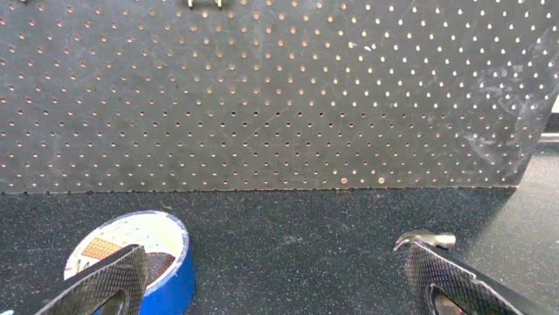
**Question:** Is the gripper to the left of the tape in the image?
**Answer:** No.

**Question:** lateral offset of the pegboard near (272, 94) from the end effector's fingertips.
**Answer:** Left 1.1 centimetres.

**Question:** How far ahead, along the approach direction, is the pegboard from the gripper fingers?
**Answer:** Approximately 24.3 centimetres.

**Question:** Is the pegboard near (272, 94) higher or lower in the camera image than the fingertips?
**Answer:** Higher.

